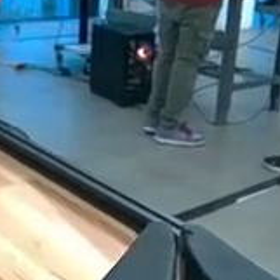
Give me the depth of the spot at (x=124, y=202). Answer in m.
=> In this image, the depth of the spot at (x=124, y=202) is roughly 0.513 m.
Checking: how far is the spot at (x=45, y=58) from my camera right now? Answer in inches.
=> Seen from the camera, the spot at (x=45, y=58) lies at a depth of 162.9 in.
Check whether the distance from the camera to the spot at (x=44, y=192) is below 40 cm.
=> no
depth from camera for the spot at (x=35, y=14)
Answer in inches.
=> From where the picture was taken, the spot at (x=35, y=14) is about 174.6 in away.
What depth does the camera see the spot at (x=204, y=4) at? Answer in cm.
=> The distance from the camera to the spot at (x=204, y=4) is 240.2 cm.
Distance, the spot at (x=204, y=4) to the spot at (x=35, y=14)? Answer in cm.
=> A string stretched from the spot at (x=204, y=4) to the spot at (x=35, y=14) would measure 233.6 cm.
